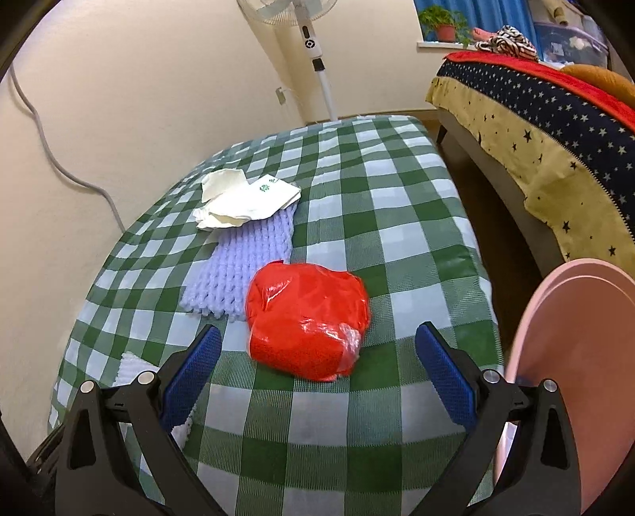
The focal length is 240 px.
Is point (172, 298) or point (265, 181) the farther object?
point (265, 181)

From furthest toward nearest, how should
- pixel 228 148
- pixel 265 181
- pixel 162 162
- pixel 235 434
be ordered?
1. pixel 228 148
2. pixel 162 162
3. pixel 265 181
4. pixel 235 434

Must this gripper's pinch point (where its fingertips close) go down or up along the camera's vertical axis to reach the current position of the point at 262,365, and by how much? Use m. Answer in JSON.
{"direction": "down", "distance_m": 0.029}

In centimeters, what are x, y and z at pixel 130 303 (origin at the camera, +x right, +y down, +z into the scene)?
(-20.6, 4.7, 20.8)

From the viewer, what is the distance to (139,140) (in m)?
0.332

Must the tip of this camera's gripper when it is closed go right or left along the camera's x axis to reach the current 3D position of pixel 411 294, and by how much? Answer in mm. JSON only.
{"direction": "right", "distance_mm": 56}

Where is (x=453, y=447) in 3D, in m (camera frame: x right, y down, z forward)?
(0.063, 0.086, 0.074)

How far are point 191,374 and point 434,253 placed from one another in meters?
0.155

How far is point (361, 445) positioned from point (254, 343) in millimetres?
77

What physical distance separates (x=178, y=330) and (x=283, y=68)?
4.474ft

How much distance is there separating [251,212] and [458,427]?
0.699 feet

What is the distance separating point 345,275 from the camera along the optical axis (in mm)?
150

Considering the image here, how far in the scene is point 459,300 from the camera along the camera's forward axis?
0.123 m

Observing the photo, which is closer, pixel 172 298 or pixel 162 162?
pixel 172 298

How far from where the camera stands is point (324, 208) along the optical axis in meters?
0.221

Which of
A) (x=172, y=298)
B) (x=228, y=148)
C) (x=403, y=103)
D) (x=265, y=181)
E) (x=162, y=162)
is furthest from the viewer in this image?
(x=403, y=103)

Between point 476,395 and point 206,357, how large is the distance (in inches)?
4.18

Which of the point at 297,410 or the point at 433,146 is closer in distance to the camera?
the point at 297,410

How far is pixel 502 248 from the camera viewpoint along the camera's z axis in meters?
0.552

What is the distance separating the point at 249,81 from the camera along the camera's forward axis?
0.714 m

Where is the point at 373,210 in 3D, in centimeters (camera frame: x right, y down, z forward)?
(4.8, -4.3, 20.0)

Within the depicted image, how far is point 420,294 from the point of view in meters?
0.137

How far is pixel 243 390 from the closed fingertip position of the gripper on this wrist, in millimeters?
64

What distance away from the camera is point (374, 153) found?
0.896ft

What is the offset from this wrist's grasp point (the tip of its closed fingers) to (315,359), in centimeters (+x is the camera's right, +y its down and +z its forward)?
(-0.2, 1.3, -1.4)

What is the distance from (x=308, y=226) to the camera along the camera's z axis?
0.211m

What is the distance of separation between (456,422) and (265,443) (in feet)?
0.325
